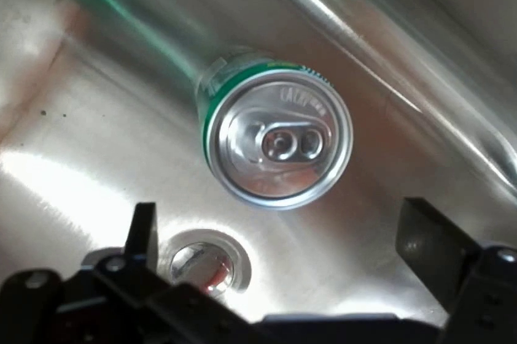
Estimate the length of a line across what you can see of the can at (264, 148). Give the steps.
Real size ~ 5.3 cm
Edges: (249, 202), (291, 62)
Size in pixels = sqrt((291 - 249)**2 + (202 - 62)**2) = 146 px
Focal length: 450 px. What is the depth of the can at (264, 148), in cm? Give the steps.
Depth = focal length * real size / size in pixels = 450 * 5.3 / 146 = 16.3 cm
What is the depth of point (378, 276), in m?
0.270
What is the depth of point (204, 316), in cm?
8.9
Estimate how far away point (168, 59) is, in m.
0.231
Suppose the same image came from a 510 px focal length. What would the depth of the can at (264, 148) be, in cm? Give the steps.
Depth = focal length * real size / size in pixels = 510 * 5.3 / 146 = 18.5 cm
